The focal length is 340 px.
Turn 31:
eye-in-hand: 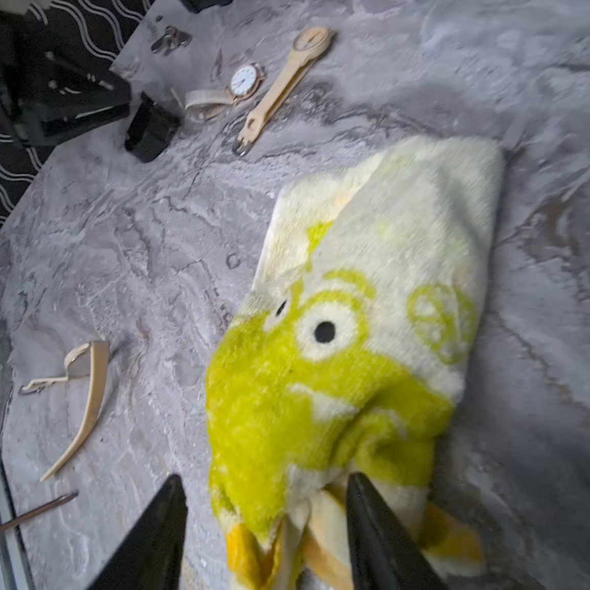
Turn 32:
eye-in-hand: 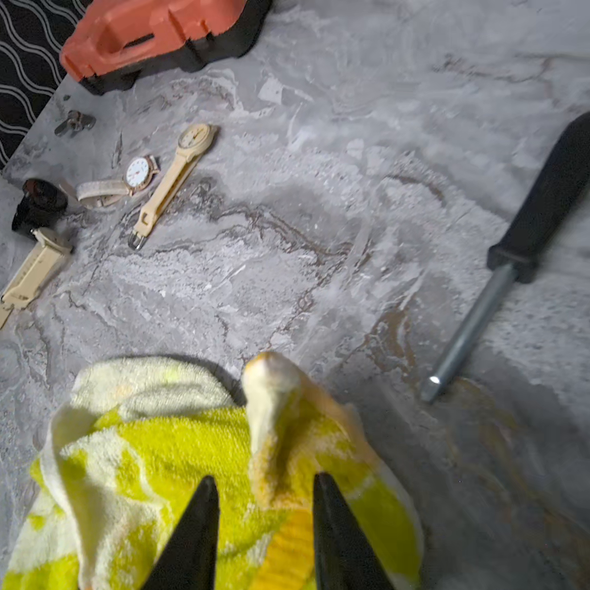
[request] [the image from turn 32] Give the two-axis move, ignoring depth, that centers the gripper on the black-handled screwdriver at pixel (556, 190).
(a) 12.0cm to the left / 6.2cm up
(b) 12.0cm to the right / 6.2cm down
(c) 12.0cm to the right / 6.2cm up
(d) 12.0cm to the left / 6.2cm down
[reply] c
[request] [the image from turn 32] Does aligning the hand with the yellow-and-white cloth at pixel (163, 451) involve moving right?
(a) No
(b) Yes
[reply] a
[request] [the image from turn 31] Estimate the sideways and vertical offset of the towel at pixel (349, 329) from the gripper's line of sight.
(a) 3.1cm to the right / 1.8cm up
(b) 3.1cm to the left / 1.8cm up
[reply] a
